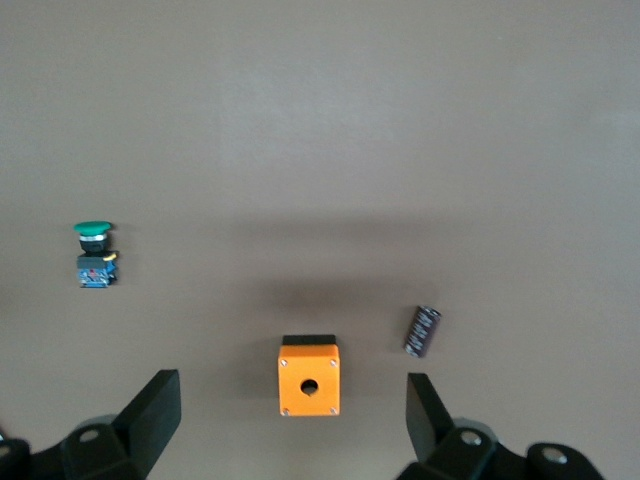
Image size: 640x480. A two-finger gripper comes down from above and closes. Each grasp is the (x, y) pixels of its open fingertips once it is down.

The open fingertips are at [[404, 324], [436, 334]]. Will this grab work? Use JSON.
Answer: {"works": true}

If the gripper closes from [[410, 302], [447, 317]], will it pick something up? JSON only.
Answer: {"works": true}

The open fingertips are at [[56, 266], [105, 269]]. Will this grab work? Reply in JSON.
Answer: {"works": false, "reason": "finger_hits_object"}

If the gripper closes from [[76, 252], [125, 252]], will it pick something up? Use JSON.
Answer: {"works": true}

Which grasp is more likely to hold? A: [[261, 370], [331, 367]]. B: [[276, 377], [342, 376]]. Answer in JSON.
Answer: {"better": "B", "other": "finger_hits_object"}

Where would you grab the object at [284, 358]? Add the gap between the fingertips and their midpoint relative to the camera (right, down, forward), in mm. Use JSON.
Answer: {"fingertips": [[274, 374], [344, 372]], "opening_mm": 90, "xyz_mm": [-17, 170, 497]}

